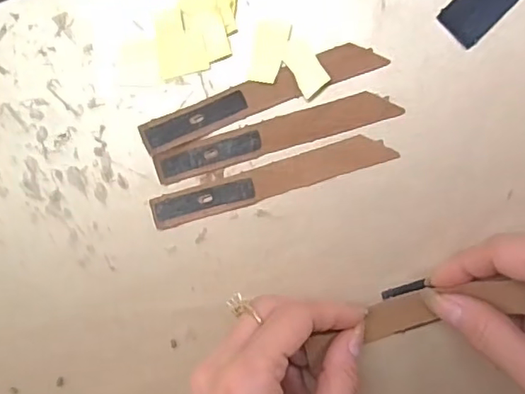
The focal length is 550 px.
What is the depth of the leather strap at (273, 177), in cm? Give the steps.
Endpoints: (152, 216), (385, 145)
Physical size ≈ 12.6 cm
Apparent size = √((385 - 152)² + (216 - 145)²) = 244 px
Distance from the camera = focal length · physical size / apparent size = 550 · 12.6 / 244 = 28.4 cm
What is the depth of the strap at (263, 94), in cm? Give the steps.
Endpoints: (142, 141), (372, 51)
Physical size ≈ 12.5 cm
Apparent size = √((372 - 142)² + (141 - 51)²) = 247 px
Distance from the camera = focal length · physical size / apparent size = 550 · 12.5 / 247 = 27.8 cm
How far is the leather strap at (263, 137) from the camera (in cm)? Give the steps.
Endpoints: (157, 171), (389, 101)
Physical size ≈ 12.4 cm
Apparent size = √((389 - 157)² + (171 - 101)²) = 242 px
Distance from the camera = focal length · physical size / apparent size = 550 · 12.4 / 242 = 28.2 cm
